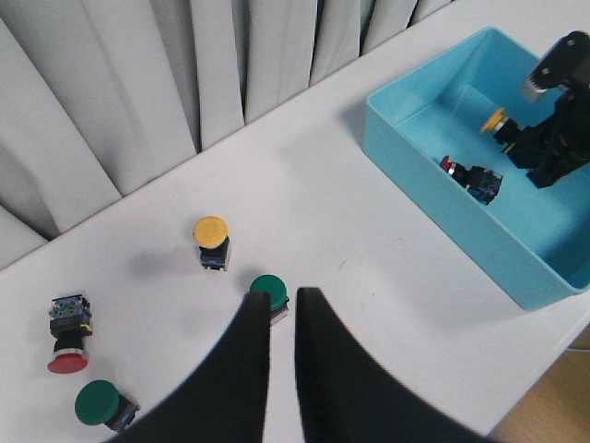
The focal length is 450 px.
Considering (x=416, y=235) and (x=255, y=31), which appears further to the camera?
(x=416, y=235)

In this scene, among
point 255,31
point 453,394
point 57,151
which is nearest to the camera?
point 57,151

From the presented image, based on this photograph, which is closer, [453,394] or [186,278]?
[453,394]

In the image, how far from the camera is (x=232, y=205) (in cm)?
60.2

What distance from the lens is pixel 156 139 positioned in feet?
1.827

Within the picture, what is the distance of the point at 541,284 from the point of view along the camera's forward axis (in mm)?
471

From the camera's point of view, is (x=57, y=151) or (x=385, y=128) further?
(x=385, y=128)

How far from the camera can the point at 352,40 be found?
68.4cm

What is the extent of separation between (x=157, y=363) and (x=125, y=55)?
32.2 centimetres

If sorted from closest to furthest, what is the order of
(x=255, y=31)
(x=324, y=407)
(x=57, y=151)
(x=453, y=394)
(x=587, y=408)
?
(x=324, y=407) < (x=57, y=151) < (x=453, y=394) < (x=255, y=31) < (x=587, y=408)

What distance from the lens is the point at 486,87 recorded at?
684 millimetres

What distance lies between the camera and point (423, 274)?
0.555 m

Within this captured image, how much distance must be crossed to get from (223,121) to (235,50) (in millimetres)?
121

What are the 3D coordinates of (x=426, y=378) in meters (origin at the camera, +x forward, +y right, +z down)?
(0.495, 0.143, 0.193)

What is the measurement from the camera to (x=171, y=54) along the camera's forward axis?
0.490m

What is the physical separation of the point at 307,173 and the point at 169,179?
190mm

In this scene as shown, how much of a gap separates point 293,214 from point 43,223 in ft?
1.016

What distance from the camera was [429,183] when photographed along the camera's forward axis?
0.543 m

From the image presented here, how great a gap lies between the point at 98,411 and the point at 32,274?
0.730ft

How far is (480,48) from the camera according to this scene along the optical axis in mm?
648

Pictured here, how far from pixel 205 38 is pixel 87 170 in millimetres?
200

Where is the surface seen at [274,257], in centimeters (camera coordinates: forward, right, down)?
(56.5, -2.6, 7.1)

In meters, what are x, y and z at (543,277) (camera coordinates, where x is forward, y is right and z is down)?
(0.460, 0.250, 0.077)
